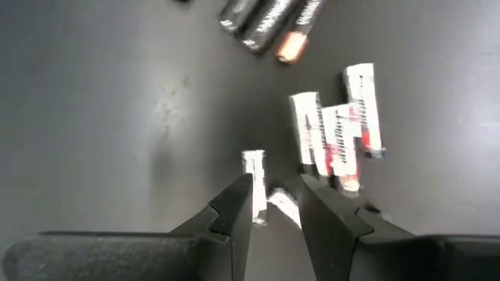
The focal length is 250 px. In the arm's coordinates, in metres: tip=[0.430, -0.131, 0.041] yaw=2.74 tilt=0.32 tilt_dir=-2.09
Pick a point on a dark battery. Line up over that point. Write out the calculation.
Dark battery: at (294, 44)
Spot straight below the gripper: (268, 175)
Error right in the picture ≈ 0.011 m
Error up in the picture ≈ 0.067 m
Picture right, in the arm's axes = (cos(yaw), sin(yaw)) = (cos(2.74), sin(2.74)) = (-0.920, 0.391)
Picture up, in the arm's axes = (-sin(yaw), cos(yaw)) = (-0.391, -0.920)
Move = error right × picture right + error up × picture up = 0.011 × (-0.920, 0.391) + 0.067 × (-0.391, -0.920) = (-0.036, -0.057) m
New position = tip + move = (0.430, -0.131) + (-0.036, -0.057) = (0.394, -0.188) m
Distance to move = √((-0.036)² + (-0.057)²) = 0.067 m
Lined up before the move (within 0.02 m)? 0.067 ≥ 0.02, so no
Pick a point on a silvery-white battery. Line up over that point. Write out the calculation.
Silvery-white battery: at (252, 156)
Spot straight below the gripper: (268, 175)
Error right in the picture ≈ -0.009 m
Error up in the picture ≈ 0.010 m
Picture right, in the arm's axes = (cos(yaw), sin(yaw)) = (cos(2.74), sin(2.74)) = (-0.920, 0.391)
Picture up, in the arm's axes = (-sin(yaw), cos(yaw)) = (-0.391, -0.920)
Move = error right × picture right + error up × picture up = -0.009 × (-0.920, 0.391) + 0.010 × (-0.391, -0.920) = (0.004, -0.013) m
New position = tip + move = (0.430, -0.131) + (0.004, -0.013) = (0.434, -0.144) m
Distance to move = √(0.004² + (-0.013)²) = 0.014 m
Lined up before the move (within 0.02 m)? 0.014 < 0.02, so yes
